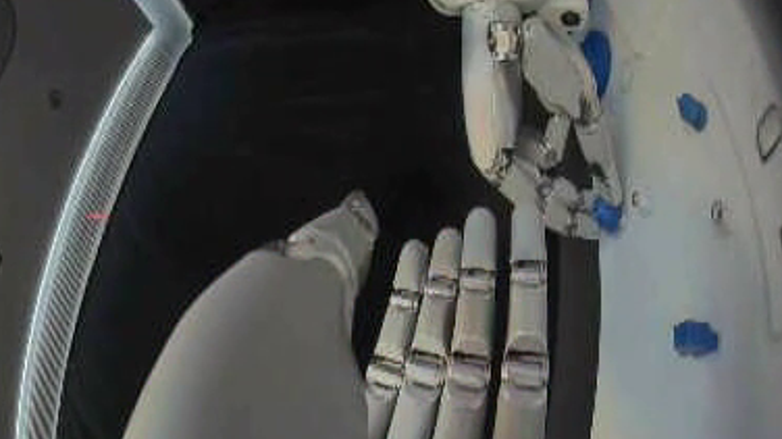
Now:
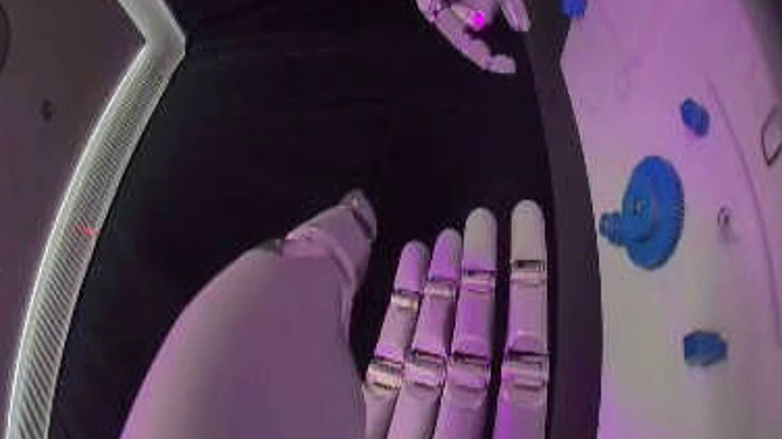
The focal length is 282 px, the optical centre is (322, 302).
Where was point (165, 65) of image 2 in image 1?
[172, 50]
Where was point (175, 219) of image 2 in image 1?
[184, 204]
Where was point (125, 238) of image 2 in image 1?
[134, 222]
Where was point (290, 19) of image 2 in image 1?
[297, 5]
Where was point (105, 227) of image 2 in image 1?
[114, 212]
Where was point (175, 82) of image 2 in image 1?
[183, 67]
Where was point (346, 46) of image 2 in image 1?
[354, 32]
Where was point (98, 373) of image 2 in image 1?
[108, 355]
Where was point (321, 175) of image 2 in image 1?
[328, 161]
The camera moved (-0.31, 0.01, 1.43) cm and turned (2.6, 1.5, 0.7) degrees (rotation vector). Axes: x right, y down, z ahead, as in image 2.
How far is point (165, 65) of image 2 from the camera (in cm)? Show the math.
In image 1: (172, 50)
Lens distortion: too large to triangulate
Depth ≈ 124.6 cm
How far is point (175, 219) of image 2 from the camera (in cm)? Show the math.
In image 1: (184, 204)
Lens distortion: too large to triangulate
Depth ≈ 89.0 cm
